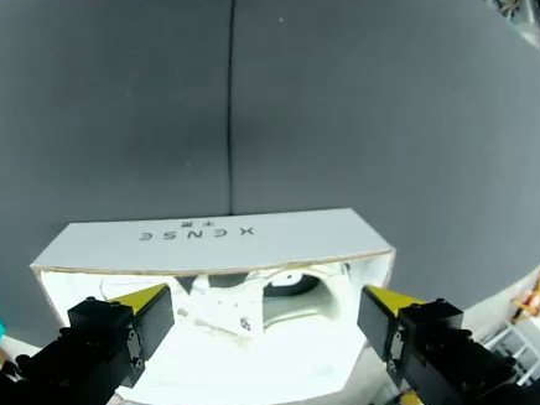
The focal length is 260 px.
**Who's farther from the camera here, the spot at pixel (362, 69) or the spot at pixel (413, 175)? Answer in JSON.**
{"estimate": "spot at pixel (413, 175)"}

**From this vantage point, how far off is the spot at pixel (63, 115), in centimetres? Round it. Answer in JSON.**
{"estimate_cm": 22}

**Hey, which is nearer the camera, the spot at pixel (431, 105) or the spot at pixel (164, 99)? Answer in JSON.**
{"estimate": "spot at pixel (164, 99)"}

**What's the distance to the spot at pixel (286, 237) from the camera position, in centimetres? Round it. Answer in JSON.**
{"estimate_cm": 26}

**How far away does the spot at pixel (359, 239) sit from the point where this was shot, in centimetres? Round it. Answer in JSON.**
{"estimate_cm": 25}

